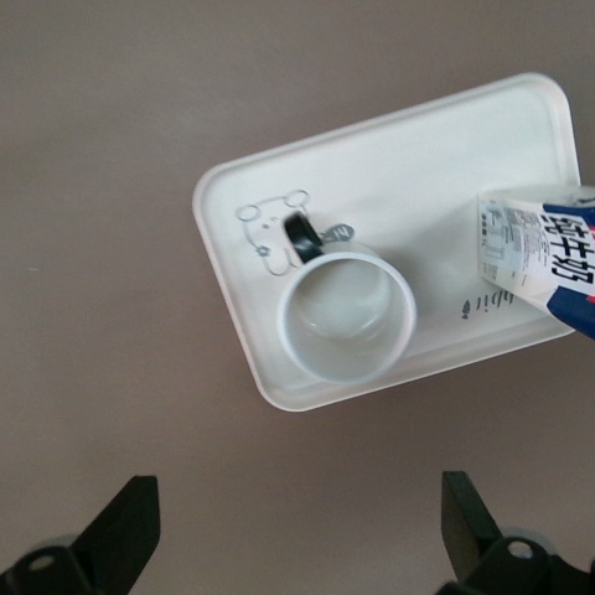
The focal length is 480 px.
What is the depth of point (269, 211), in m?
0.393
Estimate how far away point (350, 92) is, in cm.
37.5
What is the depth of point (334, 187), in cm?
39.1
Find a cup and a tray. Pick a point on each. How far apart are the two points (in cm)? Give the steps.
Cup: pixel (347, 315), depth ≈ 42.0 cm
Tray: pixel (394, 180), depth ≈ 39.2 cm
Difference across the image ≈ 11.7 cm
Depth difference = 42.0 − 39.2 = 2.8 cm
Straight-line distance = √(difference across the image² + depth difference²) = √(11.7² + 2.8²) = 12.0 cm
